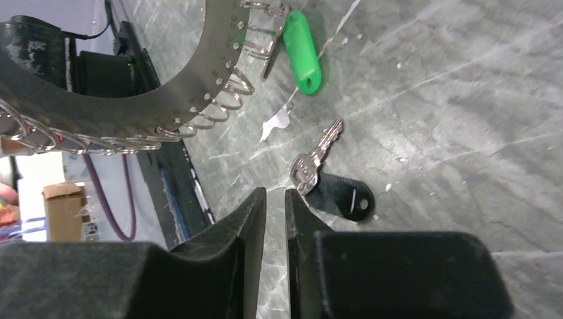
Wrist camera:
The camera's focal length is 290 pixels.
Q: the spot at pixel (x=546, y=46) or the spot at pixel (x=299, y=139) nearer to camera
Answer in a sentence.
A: The spot at pixel (x=546, y=46) is closer to the camera.
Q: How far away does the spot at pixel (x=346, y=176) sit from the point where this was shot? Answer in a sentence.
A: It's roughly 161 mm from the lens.
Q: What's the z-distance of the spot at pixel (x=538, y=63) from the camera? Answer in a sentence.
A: The camera is 100 mm from the spot at pixel (x=538, y=63).
